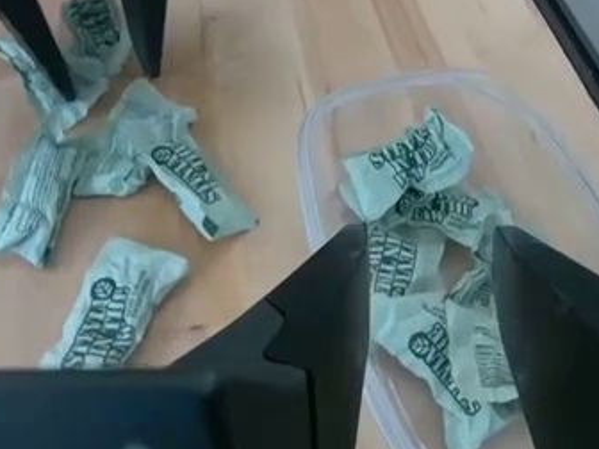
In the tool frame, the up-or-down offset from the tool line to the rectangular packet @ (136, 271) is 5cm down.
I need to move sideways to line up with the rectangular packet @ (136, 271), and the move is 9cm left.
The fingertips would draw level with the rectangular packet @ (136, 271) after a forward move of 7cm.
